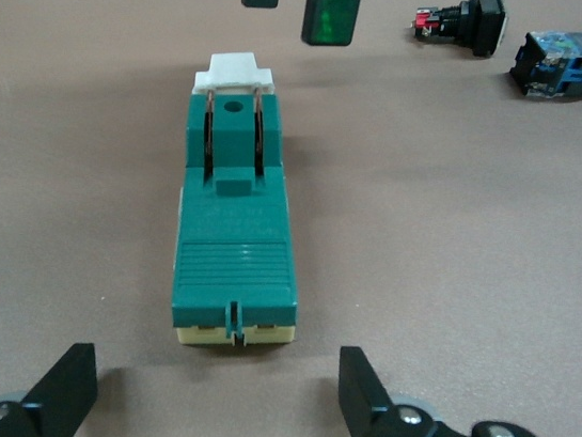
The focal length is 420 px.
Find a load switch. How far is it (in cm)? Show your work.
Pixel: (235, 242)
Edge pixels: (179, 199), (287, 199)
Span in the image = 287 - 179 = 108 px
Real span: about 4.4 cm
Distance from the camera = focal length * real span / span in the image = 420 * 4.4 / 108 = 17.1 cm
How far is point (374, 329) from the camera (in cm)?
16.4
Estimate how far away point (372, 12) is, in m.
0.37
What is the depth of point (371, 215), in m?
0.21
